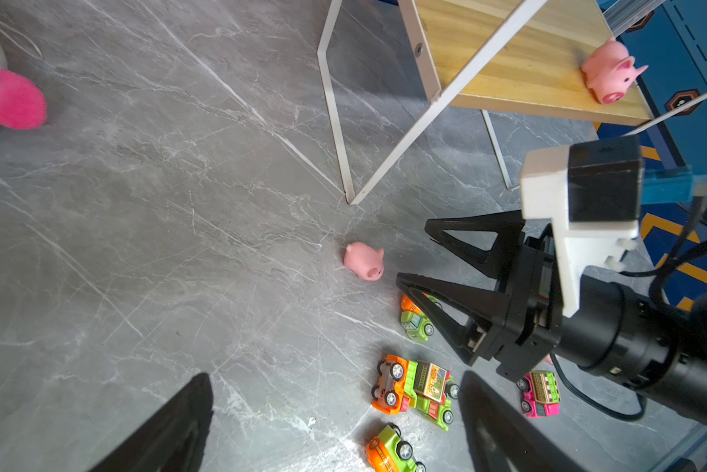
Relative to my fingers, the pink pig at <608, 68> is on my right.
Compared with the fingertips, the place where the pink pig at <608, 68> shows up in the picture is higher.
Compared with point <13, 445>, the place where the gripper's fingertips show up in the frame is higher.
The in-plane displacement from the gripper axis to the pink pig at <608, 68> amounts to 23.1 centimetres right and 10.3 centimetres up.
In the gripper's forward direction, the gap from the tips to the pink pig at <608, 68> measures 20.1 centimetres.
